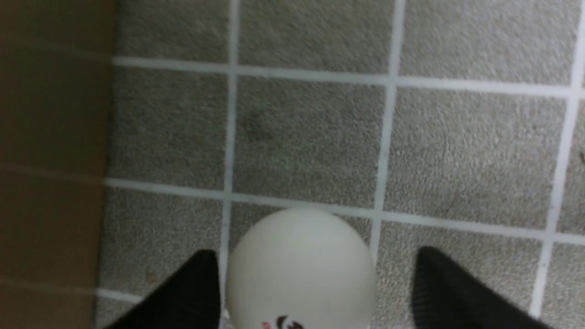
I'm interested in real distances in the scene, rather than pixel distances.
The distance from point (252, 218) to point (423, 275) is 5.8 centimetres.
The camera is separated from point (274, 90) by 13.0 centimetres.
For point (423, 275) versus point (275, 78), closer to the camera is point (423, 275).
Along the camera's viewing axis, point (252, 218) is 13.8 centimetres out.
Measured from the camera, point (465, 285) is 9.2 centimetres away.
